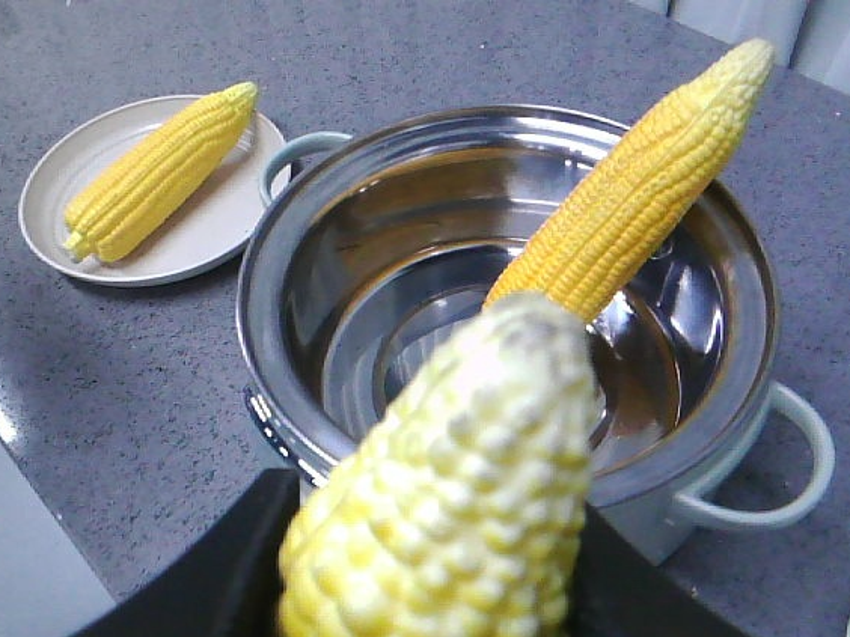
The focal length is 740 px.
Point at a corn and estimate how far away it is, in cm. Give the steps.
Location: (110, 217)
Endpoints: (71, 252), (255, 87)
Apparent size = √((255 − 71)² + (252 − 87)²) = 247 px
True size ≈ 18.5 cm
Distance = focal length × true size ÷ apparent size = 740 × 18.5 ÷ 247 = 55.4 cm
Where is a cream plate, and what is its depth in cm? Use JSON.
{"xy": [211, 226], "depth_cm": 54.5}
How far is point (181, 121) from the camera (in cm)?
54.0
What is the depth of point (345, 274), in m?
0.396
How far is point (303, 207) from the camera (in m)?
0.358
